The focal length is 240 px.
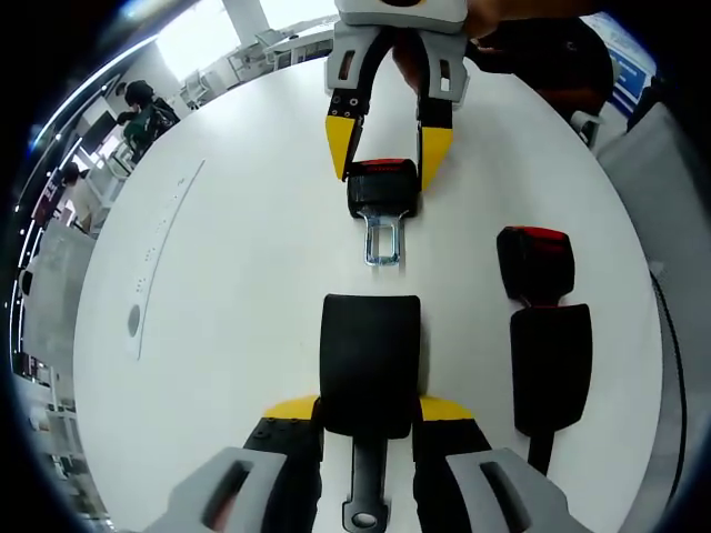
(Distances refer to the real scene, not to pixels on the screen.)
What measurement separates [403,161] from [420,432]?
162 millimetres

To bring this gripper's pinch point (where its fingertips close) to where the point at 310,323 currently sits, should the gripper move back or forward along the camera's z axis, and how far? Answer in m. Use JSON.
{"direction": "forward", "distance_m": 0.031}

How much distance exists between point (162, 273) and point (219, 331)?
0.123 metres

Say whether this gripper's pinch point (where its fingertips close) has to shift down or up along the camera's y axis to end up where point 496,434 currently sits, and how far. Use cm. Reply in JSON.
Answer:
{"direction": "down", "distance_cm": 3.5}

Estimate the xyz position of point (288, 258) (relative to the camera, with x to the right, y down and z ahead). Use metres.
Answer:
(-0.056, -0.019, 0.166)

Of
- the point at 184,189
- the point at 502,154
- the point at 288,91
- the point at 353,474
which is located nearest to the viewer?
the point at 353,474

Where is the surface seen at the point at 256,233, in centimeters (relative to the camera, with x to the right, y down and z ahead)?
(-9.1, -4.2, 17.9)

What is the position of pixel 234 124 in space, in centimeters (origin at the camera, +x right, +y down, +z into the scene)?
(-20.9, -25.5, 27.2)

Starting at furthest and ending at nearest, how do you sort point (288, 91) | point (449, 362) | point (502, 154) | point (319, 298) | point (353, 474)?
1. point (288, 91)
2. point (502, 154)
3. point (319, 298)
4. point (449, 362)
5. point (353, 474)

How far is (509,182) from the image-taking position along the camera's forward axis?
164 millimetres

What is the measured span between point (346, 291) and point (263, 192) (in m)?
0.130

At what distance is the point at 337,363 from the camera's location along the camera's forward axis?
103mm

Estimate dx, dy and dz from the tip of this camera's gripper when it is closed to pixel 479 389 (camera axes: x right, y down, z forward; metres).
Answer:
(0.065, 0.004, 0.004)

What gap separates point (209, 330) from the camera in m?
0.156

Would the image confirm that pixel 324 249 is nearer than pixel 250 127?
Yes

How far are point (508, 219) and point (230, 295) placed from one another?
22.3cm

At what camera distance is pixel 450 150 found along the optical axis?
18.3 cm

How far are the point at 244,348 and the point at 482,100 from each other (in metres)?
0.387

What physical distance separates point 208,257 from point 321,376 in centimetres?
16.0

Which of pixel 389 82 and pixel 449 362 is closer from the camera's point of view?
pixel 449 362

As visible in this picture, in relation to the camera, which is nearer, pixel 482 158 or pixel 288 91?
pixel 482 158

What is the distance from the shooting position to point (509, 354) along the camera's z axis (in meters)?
0.123

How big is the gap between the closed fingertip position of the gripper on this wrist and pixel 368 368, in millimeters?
26

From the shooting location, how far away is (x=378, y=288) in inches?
5.85

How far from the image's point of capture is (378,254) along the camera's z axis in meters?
0.155

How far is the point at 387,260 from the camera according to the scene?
0.490ft

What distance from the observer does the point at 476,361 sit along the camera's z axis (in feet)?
0.410
